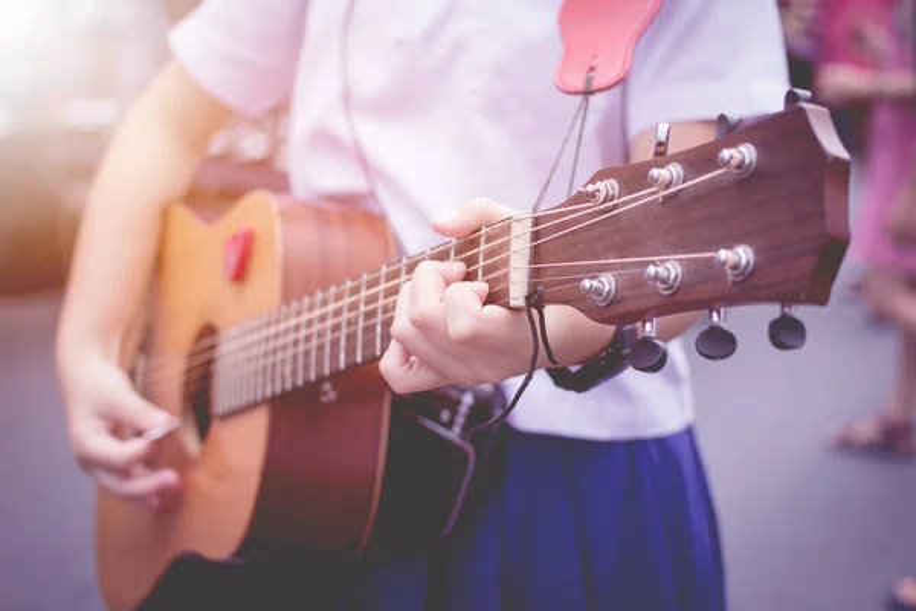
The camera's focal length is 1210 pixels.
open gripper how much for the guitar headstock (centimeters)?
7.0 centimetres.
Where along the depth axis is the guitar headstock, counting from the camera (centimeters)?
53.4 centimetres.
